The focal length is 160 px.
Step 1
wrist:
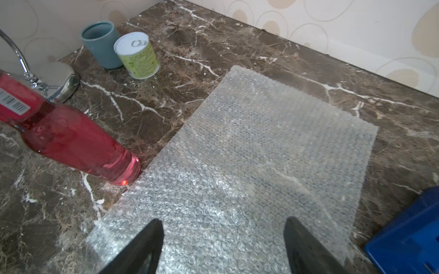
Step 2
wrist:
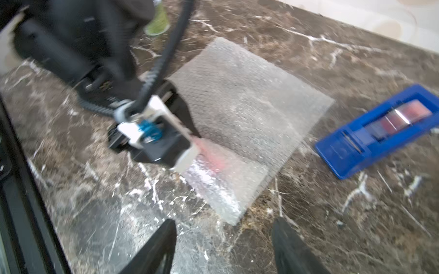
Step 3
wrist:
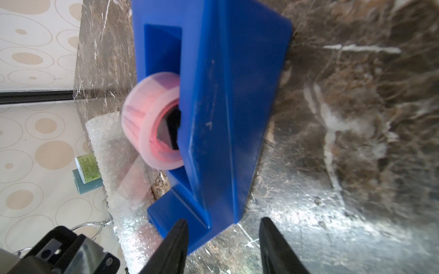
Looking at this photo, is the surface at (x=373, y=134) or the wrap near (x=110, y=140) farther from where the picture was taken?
the wrap near (x=110, y=140)
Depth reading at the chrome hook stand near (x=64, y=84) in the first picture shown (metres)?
approximately 0.370 m
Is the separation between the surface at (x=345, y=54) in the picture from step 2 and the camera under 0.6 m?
yes
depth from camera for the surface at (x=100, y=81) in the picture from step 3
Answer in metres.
approximately 0.367 m
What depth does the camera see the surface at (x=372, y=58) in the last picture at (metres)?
approximately 0.074 m
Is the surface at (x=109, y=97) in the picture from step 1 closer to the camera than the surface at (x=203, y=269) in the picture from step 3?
no
